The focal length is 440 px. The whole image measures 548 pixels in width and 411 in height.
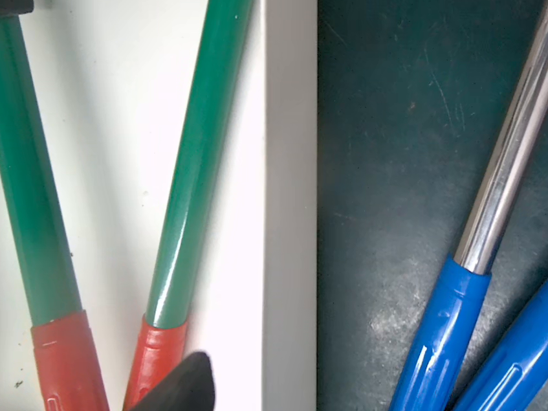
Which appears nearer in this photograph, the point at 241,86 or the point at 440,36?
the point at 440,36

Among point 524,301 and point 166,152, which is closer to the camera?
point 524,301

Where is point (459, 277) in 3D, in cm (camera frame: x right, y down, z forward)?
(9.5, 3.5, 21.4)

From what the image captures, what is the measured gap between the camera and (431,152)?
23.1cm

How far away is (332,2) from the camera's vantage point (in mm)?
242

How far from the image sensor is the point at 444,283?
0.221m

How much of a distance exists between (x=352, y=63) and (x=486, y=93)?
7.8 centimetres

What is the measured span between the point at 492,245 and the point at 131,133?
0.765 ft

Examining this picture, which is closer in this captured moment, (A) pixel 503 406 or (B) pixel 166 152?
(A) pixel 503 406

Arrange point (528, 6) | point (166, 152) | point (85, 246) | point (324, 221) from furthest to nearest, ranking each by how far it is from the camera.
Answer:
point (85, 246) → point (166, 152) → point (324, 221) → point (528, 6)

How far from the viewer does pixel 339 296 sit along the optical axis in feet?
0.886

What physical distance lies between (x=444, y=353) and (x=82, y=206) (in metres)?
0.249

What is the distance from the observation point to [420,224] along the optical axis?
0.240 metres

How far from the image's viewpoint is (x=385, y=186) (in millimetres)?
246

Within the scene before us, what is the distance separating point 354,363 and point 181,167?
148 mm

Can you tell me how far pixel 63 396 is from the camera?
0.306m

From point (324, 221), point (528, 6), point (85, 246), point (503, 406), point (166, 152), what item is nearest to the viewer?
point (528, 6)

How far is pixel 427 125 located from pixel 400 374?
0.131 m

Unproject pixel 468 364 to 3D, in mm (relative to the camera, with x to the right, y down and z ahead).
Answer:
(110, 84, 242)

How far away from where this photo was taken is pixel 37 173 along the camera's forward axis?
0.290 m

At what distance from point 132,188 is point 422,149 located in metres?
0.191

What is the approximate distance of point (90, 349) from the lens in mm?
312

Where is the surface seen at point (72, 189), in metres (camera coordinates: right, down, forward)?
(-0.127, -0.013, 0.339)
